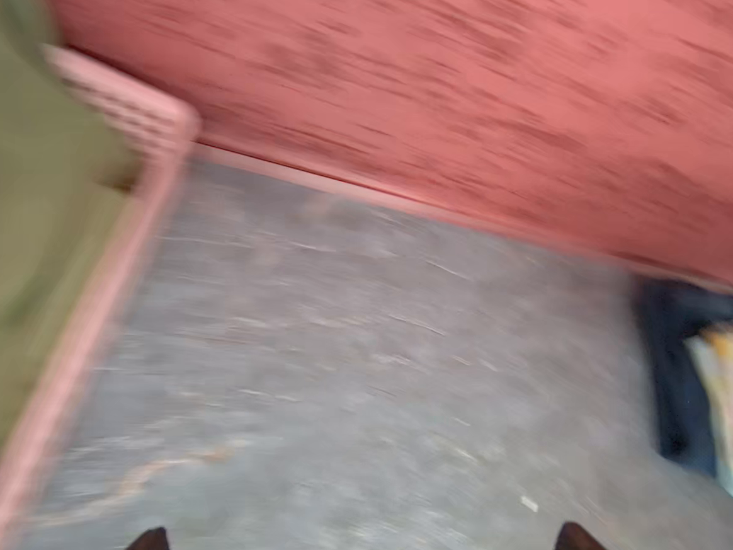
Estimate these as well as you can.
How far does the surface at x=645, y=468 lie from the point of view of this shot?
Roughly 46.7cm.
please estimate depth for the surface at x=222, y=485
Roughly 31.5cm.
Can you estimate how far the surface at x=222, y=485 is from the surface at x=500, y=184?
Roughly 39.6cm.
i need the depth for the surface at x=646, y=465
Roughly 46.9cm.
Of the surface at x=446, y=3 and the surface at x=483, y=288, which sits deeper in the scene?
The surface at x=483, y=288.
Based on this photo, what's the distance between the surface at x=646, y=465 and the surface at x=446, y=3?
Roughly 48.5cm.
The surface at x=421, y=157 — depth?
Roughly 45.3cm.
